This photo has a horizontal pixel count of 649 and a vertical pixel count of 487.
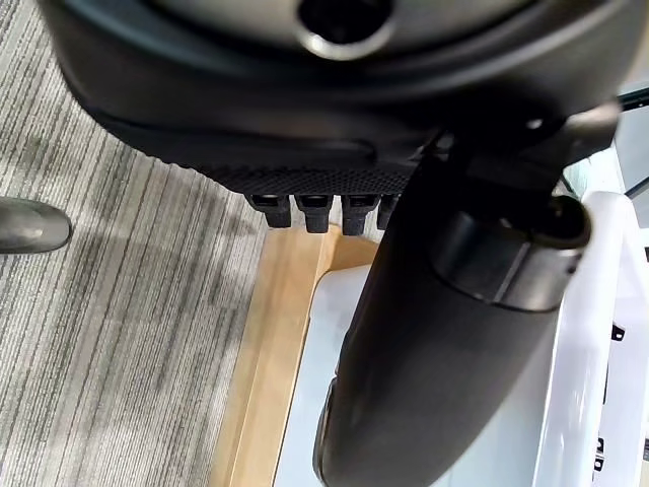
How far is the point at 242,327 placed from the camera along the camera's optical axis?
1.780ft

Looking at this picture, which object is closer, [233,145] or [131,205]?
[233,145]

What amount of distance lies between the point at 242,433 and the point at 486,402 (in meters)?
0.501

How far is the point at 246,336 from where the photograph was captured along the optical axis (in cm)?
53.2

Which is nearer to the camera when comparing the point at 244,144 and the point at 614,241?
the point at 244,144

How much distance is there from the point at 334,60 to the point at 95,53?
36mm

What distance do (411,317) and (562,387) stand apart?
0.175 metres

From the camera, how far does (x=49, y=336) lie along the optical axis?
15.20 inches

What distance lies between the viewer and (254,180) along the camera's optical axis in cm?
8.7

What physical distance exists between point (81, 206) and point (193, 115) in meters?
0.480

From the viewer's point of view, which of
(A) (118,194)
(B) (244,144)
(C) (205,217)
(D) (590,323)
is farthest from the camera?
(C) (205,217)

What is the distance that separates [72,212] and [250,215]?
246 mm

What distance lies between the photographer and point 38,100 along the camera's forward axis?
0.384 meters

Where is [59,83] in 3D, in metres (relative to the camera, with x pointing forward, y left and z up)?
(0.398, 0.371, 0.227)

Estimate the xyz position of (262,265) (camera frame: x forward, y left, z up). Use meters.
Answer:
(0.556, 0.141, -0.018)

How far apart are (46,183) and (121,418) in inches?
13.06

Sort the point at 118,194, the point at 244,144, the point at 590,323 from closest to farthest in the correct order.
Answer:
the point at 244,144
the point at 590,323
the point at 118,194

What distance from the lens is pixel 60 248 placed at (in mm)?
394

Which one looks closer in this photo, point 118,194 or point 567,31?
point 567,31

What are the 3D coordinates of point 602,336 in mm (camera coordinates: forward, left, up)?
(183, -157, -48)

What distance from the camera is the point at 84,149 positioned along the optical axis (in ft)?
1.355

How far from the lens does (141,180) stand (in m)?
0.452

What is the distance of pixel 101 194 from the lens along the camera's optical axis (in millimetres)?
423
